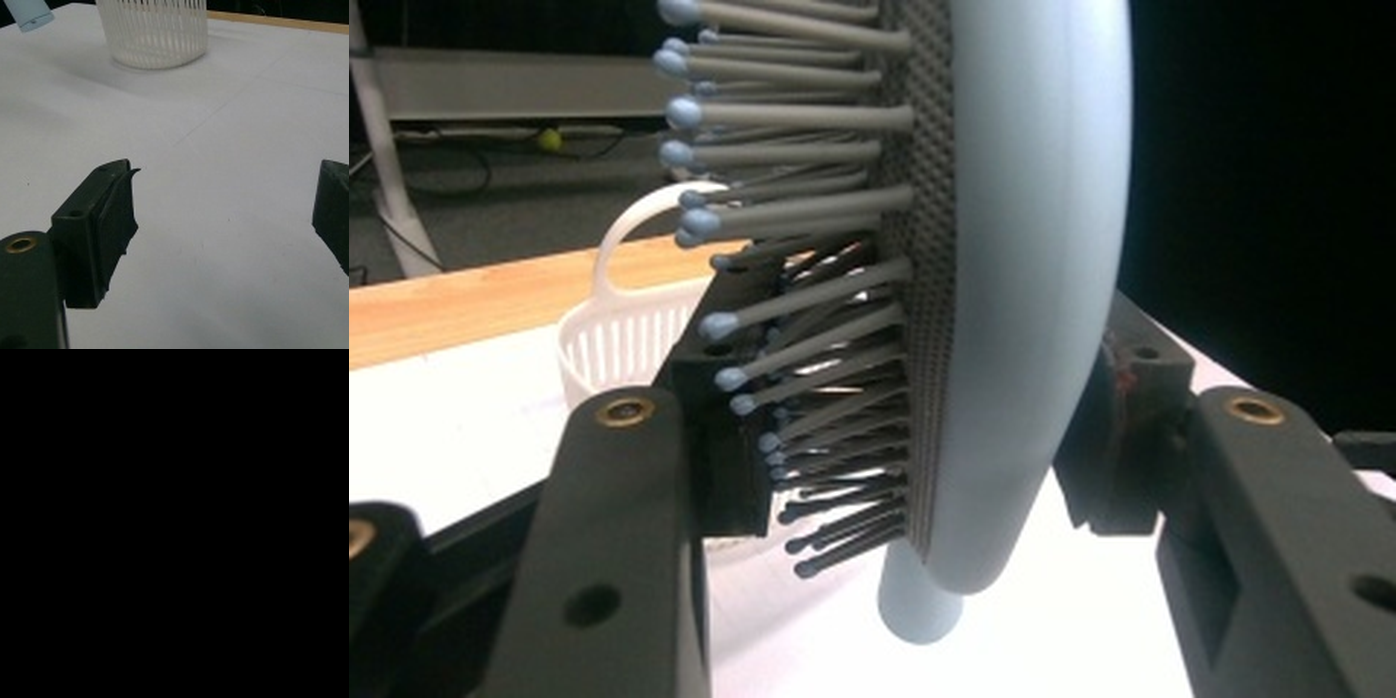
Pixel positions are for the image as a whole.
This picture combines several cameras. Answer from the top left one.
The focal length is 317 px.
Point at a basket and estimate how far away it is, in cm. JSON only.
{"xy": [153, 33], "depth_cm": 32.4}
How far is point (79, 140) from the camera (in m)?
0.265
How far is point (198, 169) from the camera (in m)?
0.224
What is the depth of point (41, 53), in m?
0.439
